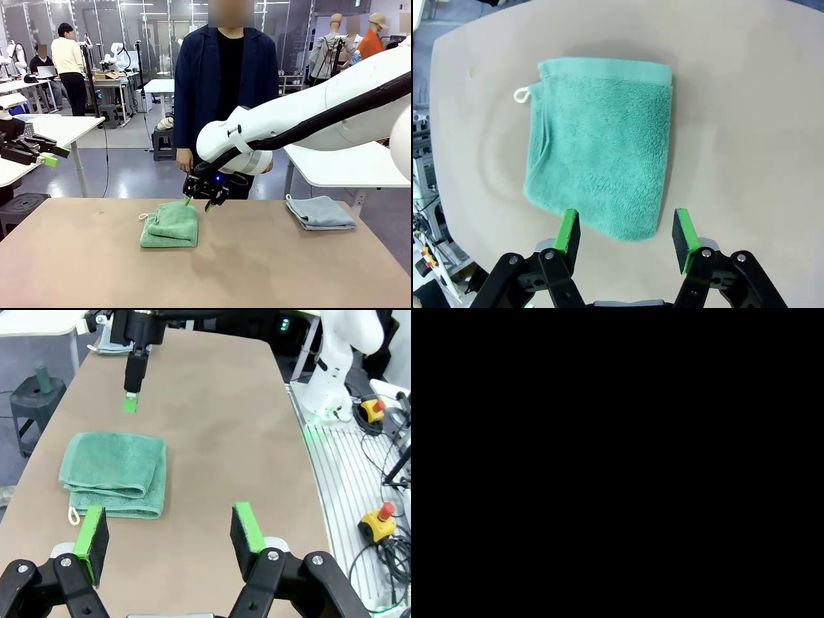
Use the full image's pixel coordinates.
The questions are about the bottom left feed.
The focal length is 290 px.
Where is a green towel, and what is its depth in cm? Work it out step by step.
Location: (116, 485)
Edges: (60, 471), (166, 477)
Span in the image = √((166 − 60)² + (477 − 471)²) = 106 px
Physical span ≈ 19.6 cm
Depth = focal length × physical span / span in the image = 290 × 19.6 / 106 = 53.6 cm
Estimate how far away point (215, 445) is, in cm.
61.3
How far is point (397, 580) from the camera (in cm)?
48.9
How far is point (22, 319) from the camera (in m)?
1.056
